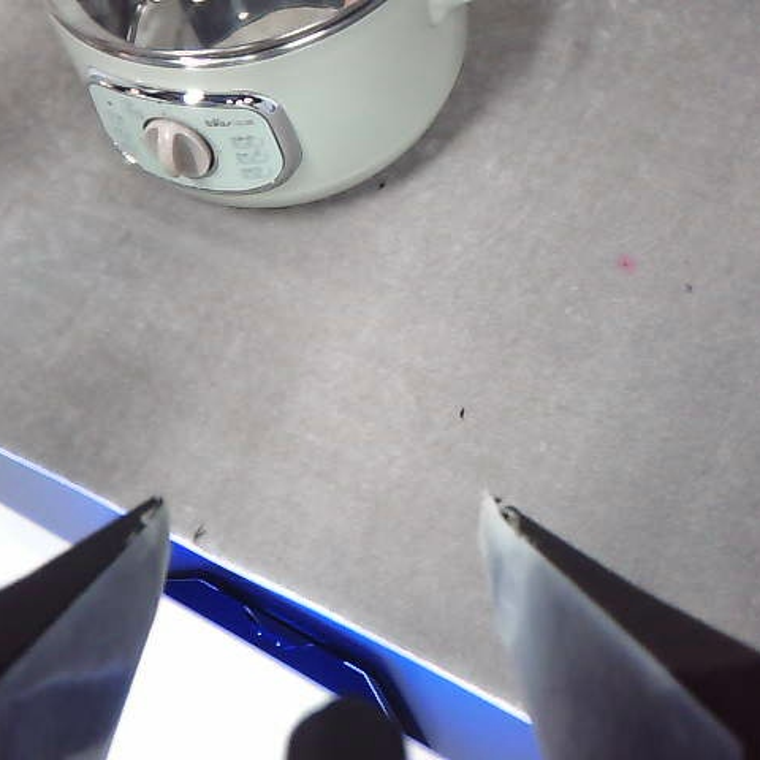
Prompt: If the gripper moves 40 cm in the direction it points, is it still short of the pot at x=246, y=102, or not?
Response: No

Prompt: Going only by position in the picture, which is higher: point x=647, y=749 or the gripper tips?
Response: The gripper tips

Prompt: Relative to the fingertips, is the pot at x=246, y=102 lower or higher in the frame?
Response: Higher

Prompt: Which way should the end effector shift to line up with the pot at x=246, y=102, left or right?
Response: Left

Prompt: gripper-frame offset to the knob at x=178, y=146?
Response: Left by 8.6 cm, then up by 4.9 cm, then forward by 29.4 cm

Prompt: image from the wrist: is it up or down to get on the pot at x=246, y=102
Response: Up

